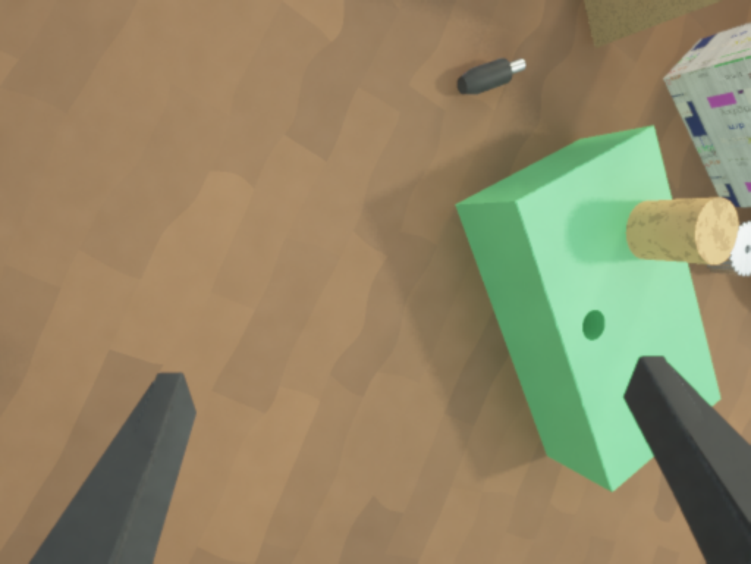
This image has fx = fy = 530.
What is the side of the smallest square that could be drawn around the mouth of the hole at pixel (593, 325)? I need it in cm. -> 1.3
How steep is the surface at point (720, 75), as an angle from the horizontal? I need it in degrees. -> 90
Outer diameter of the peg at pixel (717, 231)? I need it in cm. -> 2.6
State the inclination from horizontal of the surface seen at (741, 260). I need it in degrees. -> 0
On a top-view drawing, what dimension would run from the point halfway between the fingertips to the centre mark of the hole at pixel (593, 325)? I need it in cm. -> 12.1
